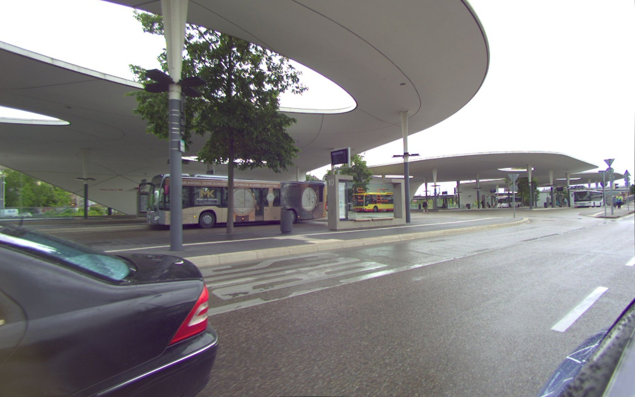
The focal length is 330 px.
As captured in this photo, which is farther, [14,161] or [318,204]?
[14,161]

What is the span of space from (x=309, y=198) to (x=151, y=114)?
515 inches

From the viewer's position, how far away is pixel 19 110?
20906 mm

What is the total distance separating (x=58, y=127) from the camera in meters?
25.3

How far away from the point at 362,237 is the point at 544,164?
55731 millimetres

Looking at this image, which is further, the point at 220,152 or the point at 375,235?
the point at 220,152

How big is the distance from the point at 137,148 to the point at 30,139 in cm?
786

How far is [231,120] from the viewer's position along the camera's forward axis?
39.7 feet

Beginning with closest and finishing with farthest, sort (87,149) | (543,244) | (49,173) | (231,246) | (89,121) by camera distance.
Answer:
(231,246) < (543,244) < (89,121) < (87,149) < (49,173)

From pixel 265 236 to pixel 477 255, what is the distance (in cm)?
693

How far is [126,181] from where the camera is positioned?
42.5 meters

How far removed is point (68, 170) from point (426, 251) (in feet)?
143

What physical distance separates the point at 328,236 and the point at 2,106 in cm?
2162

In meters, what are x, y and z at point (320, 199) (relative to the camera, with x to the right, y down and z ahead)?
(0.57, 0.38, 24.59)

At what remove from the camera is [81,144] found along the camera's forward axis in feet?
96.9

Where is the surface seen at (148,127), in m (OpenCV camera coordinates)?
(-7.44, -2.94, 14.86)

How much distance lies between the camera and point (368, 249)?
957 centimetres

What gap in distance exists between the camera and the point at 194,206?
60.3 ft

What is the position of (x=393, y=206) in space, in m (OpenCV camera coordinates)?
(4.64, 0.65, 18.97)

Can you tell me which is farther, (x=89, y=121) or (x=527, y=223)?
(x=89, y=121)

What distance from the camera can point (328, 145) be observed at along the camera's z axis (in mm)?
33086

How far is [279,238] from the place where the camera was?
1112 centimetres

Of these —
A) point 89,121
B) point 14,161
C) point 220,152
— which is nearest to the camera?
point 220,152
